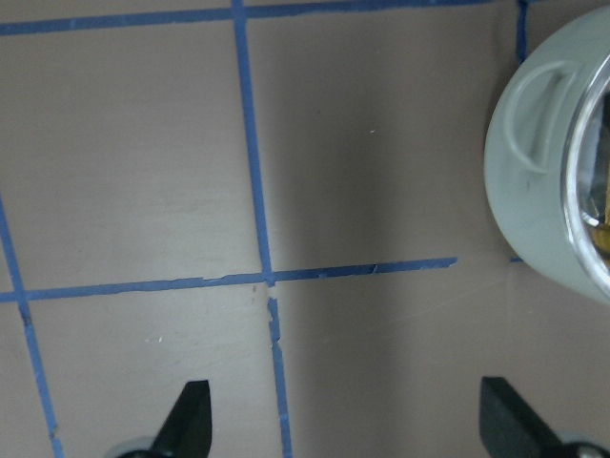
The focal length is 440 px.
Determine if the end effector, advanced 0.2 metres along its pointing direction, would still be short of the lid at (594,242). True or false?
False
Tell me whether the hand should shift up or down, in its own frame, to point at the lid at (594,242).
Up
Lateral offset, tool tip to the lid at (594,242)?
Right: 181 millimetres
